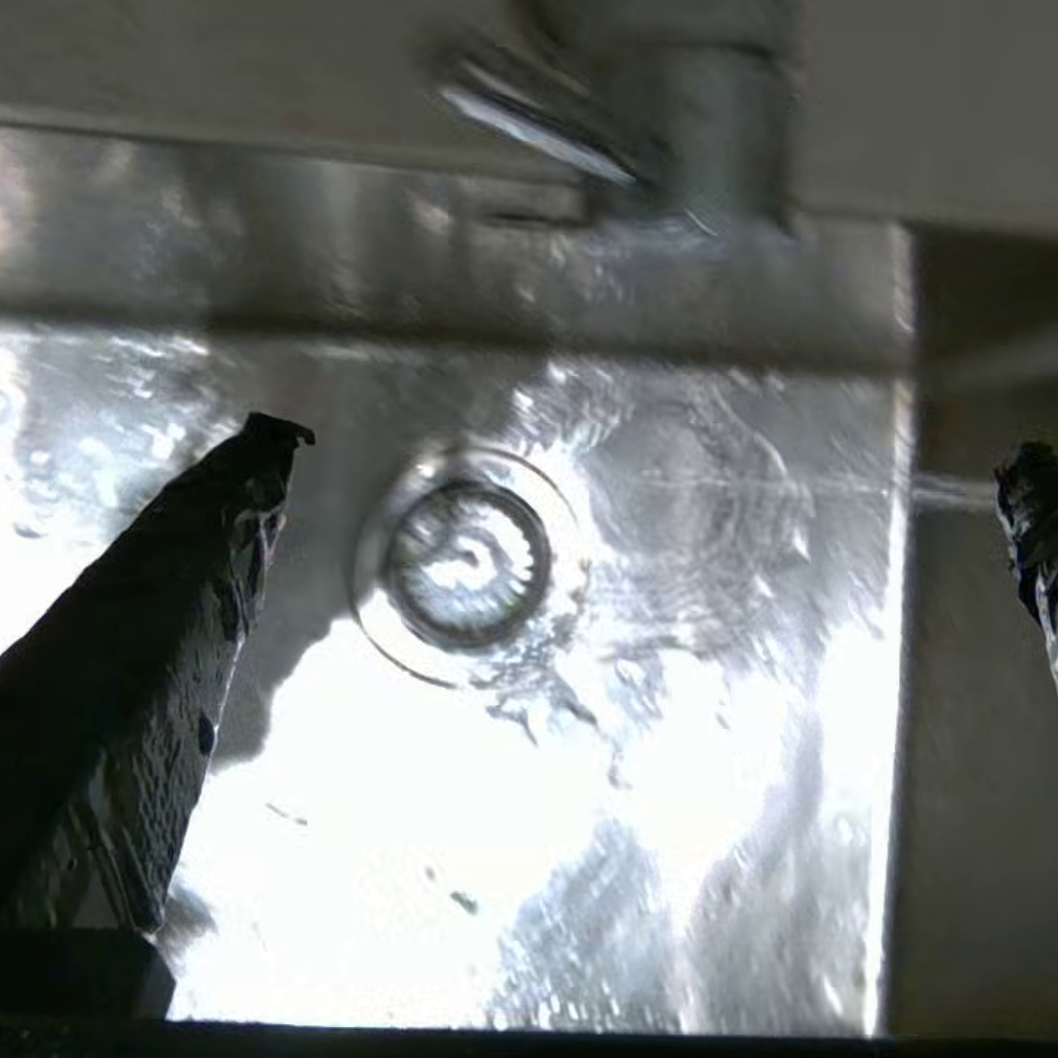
Looking through the camera, the sink drain near column 465, row 567 is about 468 millimetres away.
The sink drain near column 465, row 567 is roughly 111 millimetres across.
